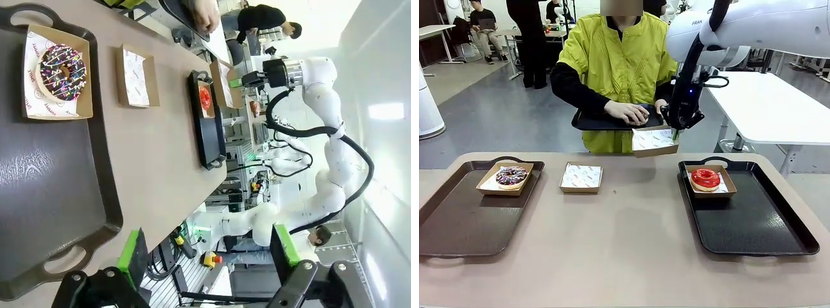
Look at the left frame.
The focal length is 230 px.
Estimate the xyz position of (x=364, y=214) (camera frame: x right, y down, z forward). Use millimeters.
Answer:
(2966, 1062, 3534)

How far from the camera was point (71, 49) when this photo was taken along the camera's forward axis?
29.7cm

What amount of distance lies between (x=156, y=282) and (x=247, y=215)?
1.662 ft

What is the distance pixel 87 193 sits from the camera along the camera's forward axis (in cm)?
36.6

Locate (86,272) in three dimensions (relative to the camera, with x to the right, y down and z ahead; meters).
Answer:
(-0.203, 0.197, 0.327)

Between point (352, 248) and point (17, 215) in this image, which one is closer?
point (17, 215)

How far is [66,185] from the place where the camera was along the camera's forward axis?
12.84 inches

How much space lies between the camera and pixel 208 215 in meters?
1.10

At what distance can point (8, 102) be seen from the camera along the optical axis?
233 mm

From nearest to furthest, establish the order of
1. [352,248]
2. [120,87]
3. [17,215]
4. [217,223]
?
[17,215] < [120,87] < [217,223] < [352,248]

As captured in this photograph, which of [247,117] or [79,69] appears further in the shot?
[247,117]

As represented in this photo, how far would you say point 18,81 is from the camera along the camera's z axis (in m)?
0.25

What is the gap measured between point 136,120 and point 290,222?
72.2 cm

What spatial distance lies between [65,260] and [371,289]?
437.1 centimetres

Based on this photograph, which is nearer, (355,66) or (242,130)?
(242,130)

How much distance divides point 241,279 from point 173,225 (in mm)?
3398

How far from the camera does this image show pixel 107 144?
1.293ft

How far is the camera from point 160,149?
0.61 m

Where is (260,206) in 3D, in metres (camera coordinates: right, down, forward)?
(0.254, 0.230, 1.038)

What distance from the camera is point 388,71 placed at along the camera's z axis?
2.25 meters

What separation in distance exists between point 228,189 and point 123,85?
2.38 meters

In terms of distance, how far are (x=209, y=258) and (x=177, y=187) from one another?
633 millimetres

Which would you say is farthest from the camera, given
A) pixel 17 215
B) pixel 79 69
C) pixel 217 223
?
pixel 217 223
